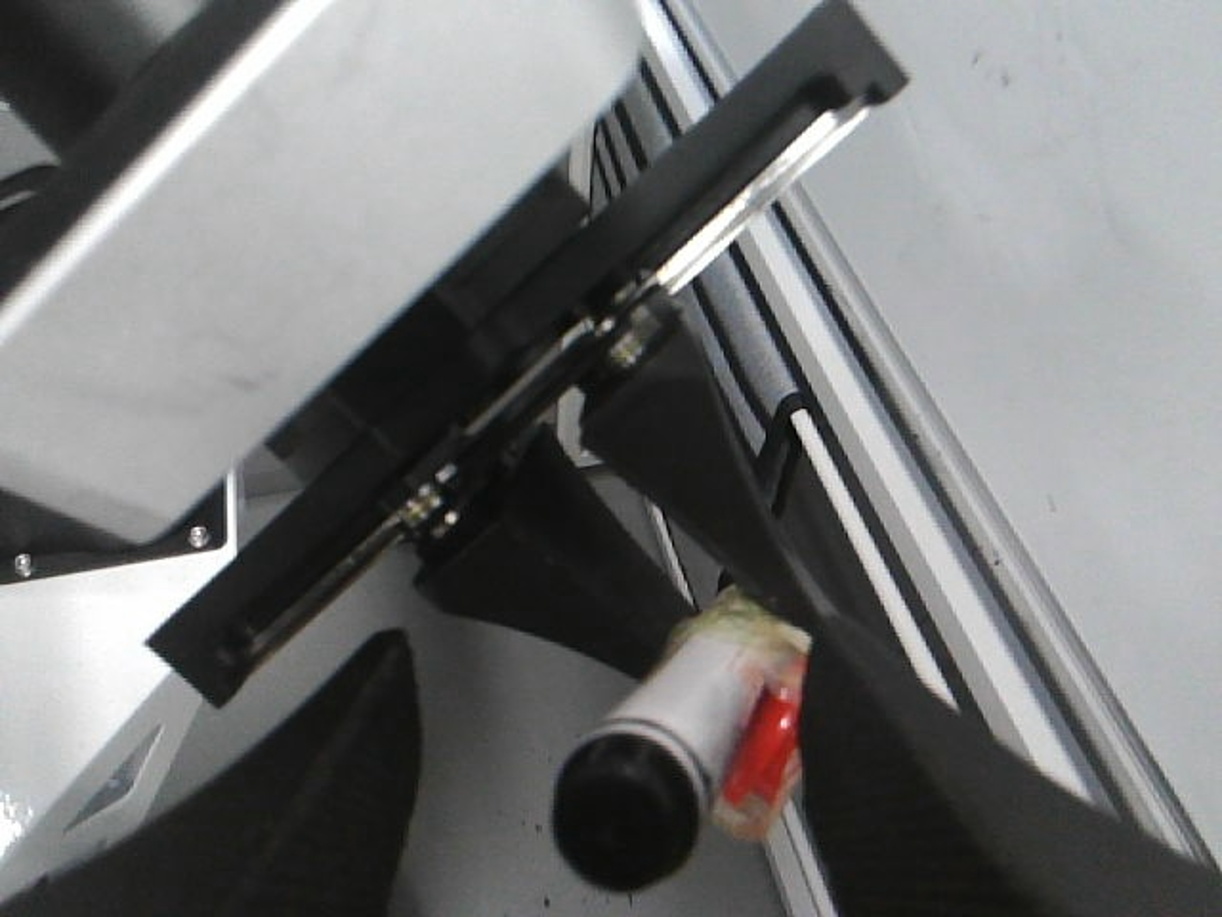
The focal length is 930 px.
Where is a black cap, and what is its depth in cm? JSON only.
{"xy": [625, 816], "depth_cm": 9.5}
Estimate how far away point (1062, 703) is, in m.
0.351
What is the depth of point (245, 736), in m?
1.088
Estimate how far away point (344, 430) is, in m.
0.147
